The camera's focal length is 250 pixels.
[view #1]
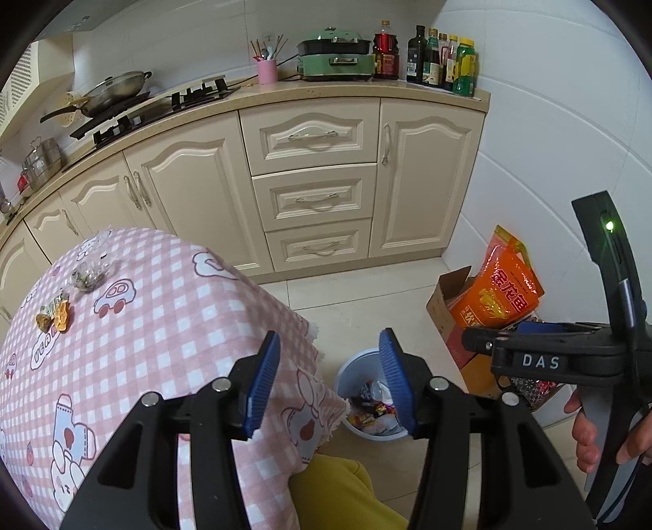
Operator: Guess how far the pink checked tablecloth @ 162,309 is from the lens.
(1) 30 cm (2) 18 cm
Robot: 2
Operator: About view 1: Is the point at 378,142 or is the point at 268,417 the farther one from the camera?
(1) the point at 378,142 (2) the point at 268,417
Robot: 1
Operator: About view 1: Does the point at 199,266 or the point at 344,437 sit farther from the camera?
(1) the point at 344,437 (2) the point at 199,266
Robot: 1
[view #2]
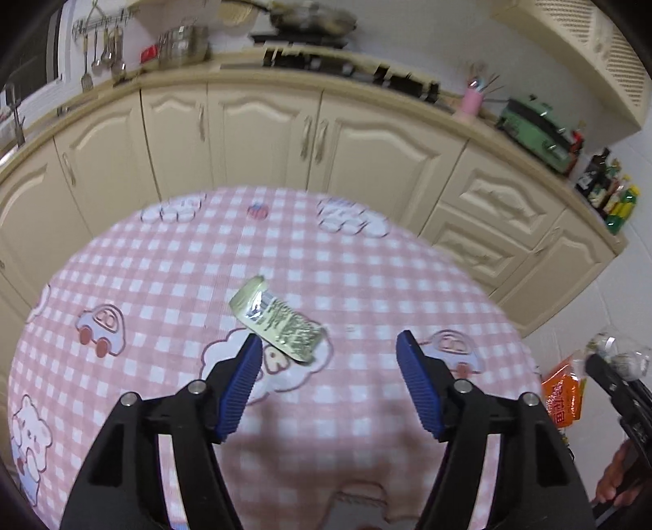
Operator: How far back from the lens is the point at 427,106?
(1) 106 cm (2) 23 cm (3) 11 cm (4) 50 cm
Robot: 4
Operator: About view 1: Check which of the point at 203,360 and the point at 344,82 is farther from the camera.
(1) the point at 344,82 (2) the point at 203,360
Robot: 1
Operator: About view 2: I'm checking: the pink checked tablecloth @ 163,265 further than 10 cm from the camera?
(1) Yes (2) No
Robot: 1
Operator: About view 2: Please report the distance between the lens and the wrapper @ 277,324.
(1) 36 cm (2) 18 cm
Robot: 2
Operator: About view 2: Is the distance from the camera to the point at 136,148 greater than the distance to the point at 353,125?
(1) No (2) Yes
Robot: 2
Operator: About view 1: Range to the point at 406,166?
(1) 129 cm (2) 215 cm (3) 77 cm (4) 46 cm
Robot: 3
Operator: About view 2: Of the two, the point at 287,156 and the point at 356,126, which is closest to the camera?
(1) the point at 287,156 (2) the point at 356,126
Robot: 2
